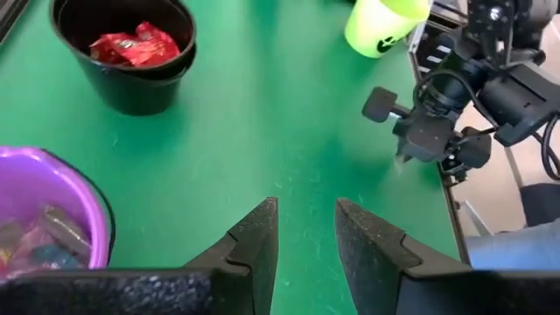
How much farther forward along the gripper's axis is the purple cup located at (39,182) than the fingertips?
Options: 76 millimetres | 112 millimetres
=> 112 millimetres
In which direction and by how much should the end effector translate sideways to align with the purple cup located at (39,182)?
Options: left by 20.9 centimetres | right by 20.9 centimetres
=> left by 20.9 centimetres
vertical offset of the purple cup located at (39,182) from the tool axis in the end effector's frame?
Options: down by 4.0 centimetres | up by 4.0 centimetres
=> down by 4.0 centimetres
